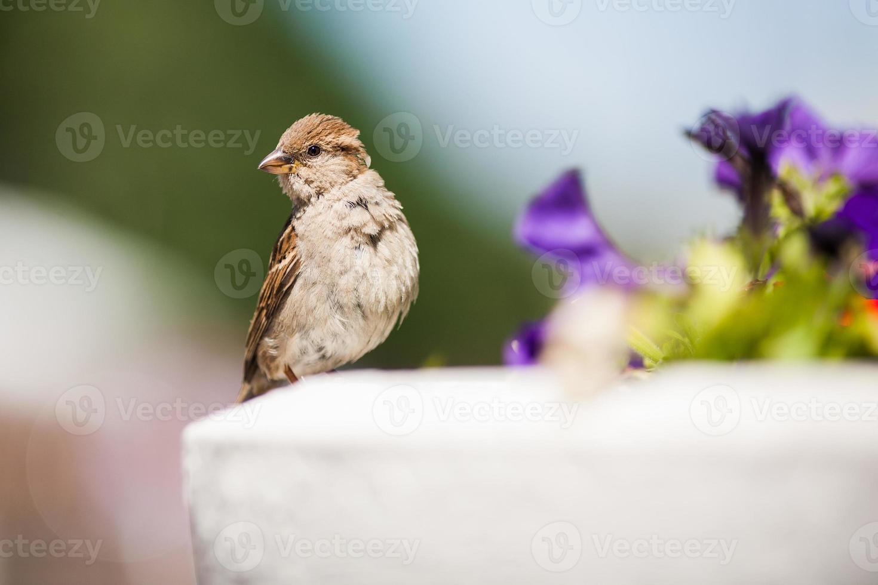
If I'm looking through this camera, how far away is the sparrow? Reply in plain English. 378 millimetres.
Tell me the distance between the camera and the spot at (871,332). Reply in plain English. It's roughly 285 millimetres from the lens.
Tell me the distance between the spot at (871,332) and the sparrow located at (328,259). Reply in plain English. roughly 188 millimetres
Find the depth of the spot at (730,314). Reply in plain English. Roughly 288 millimetres from the viewpoint.
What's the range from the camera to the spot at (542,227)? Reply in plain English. About 321 millimetres from the camera.
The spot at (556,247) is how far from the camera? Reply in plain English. Depth: 321 millimetres.
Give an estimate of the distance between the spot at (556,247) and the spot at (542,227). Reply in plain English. Roughly 8 millimetres.
